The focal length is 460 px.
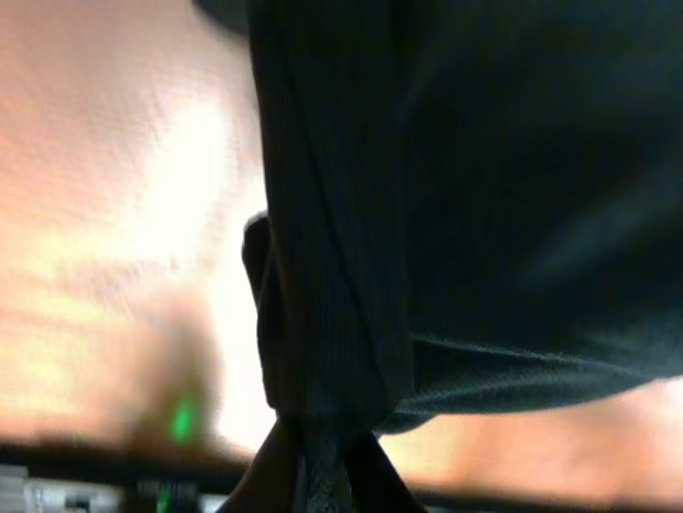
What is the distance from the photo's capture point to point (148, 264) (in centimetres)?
25.6

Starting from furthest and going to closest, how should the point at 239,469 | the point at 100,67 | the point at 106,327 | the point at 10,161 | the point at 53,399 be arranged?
the point at 239,469, the point at 53,399, the point at 106,327, the point at 10,161, the point at 100,67

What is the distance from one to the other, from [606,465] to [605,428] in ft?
0.199

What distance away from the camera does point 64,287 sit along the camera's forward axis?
10.26 inches

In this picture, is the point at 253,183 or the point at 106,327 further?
the point at 106,327

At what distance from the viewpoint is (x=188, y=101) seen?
0.206 metres

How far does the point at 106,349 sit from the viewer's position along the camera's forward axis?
0.291 meters

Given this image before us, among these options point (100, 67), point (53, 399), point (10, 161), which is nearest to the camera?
point (100, 67)

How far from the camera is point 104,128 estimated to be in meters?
0.210

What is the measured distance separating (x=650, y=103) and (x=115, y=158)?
0.246m

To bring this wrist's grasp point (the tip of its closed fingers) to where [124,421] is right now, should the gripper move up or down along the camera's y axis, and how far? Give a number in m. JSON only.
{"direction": "down", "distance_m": 0.088}

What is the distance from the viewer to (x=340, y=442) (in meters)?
0.072

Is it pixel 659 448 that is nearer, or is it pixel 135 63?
pixel 135 63

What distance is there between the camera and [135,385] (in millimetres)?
312

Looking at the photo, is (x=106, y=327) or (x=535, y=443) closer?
(x=106, y=327)

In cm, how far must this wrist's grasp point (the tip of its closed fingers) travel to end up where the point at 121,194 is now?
18.4

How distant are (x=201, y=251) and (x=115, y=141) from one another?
7.1 cm

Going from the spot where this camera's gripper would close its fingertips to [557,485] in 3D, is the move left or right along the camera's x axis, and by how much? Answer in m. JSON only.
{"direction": "right", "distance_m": 0.203}

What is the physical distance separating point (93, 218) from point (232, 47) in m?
0.116

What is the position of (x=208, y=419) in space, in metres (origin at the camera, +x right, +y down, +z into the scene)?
(-0.100, 0.122, 0.340)

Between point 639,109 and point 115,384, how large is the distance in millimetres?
341

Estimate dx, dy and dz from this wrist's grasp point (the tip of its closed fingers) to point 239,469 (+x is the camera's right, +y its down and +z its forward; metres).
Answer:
(-0.080, 0.144, 0.286)

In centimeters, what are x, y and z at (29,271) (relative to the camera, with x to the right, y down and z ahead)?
(-17.7, 0.9, 25.2)

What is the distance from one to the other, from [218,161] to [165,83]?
4.2cm

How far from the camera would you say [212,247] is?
9.92 inches

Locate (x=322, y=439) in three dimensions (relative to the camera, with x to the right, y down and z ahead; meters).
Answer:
(-0.004, 0.032, 0.082)

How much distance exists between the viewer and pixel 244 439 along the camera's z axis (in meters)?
0.357
